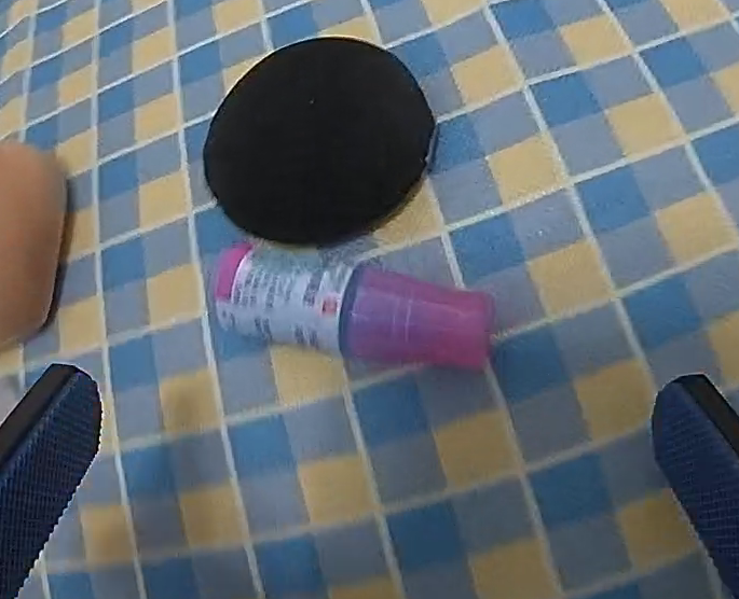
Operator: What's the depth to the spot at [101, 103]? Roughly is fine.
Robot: About 19 cm from the camera.
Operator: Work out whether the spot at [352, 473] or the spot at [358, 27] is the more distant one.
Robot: That's the spot at [358, 27].
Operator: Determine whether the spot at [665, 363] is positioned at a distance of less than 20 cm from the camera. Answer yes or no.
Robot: Yes
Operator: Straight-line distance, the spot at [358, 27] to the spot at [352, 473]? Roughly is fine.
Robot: About 11 cm apart.
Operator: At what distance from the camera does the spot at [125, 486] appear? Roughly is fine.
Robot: Roughly 15 cm.
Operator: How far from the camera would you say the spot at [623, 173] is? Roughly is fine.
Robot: The spot at [623, 173] sits about 14 cm away.
